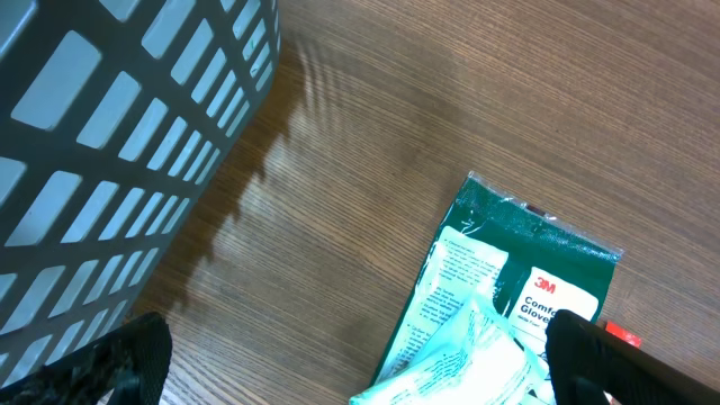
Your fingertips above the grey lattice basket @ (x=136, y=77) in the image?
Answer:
No.
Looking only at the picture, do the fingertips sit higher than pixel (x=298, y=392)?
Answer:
Yes.
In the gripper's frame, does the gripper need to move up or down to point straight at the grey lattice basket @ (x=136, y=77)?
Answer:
Up.
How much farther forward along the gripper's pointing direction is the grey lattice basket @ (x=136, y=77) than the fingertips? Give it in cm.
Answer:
About 5.5 centimeters.
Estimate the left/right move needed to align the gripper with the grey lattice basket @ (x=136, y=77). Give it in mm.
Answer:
74 millimeters left.
